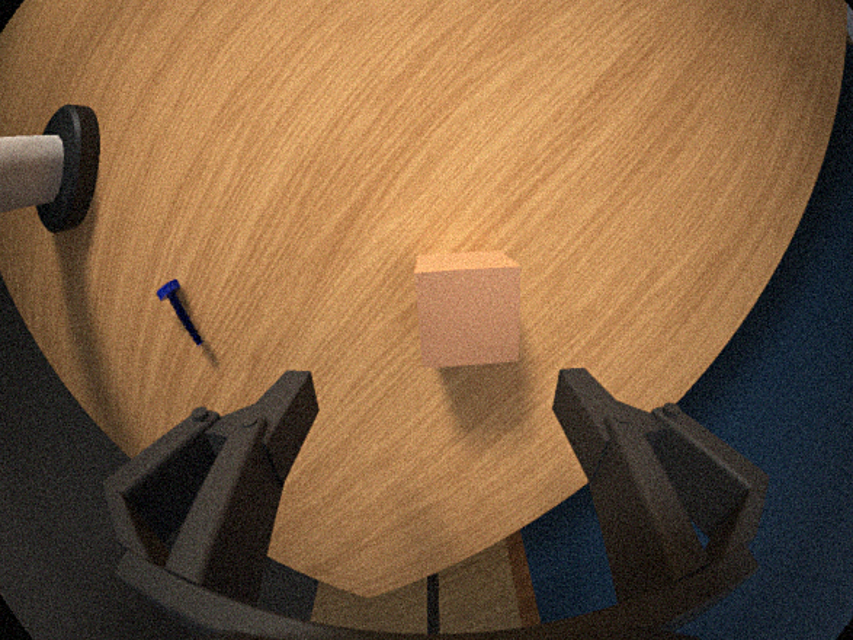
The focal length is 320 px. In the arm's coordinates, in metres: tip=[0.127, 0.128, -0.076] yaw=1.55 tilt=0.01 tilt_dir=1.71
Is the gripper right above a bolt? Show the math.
Bolt: pixel (180, 312)
Spot straight below the gripper: (434, 358)
Error right in the picture ~ -0.132 m
Error up in the picture ~ 0.010 m
Picture right, in the arm's axes = (cos(yaw), sin(yaw)) = (cos(1.55), sin(1.55)) = (0.021, 1.000)
Picture up, in the arm's axes = (-sin(yaw), cos(yaw)) = (-1.000, 0.021)
Move = error right * picture right + error up * picture up = -0.132 * (0.021, 1.000) + 0.010 * (-1.000, 0.021) = (-0.013, -0.132) m
Goal = tip + move = (0.127, 0.128) + (-0.013, -0.132) = (0.114, -0.004) m
Length of the move = sqrt((-0.013)**2 + (-0.132)**2) = 0.133 m
Lined up (within 0.02 m)? 0.133 >= 0.02, so no
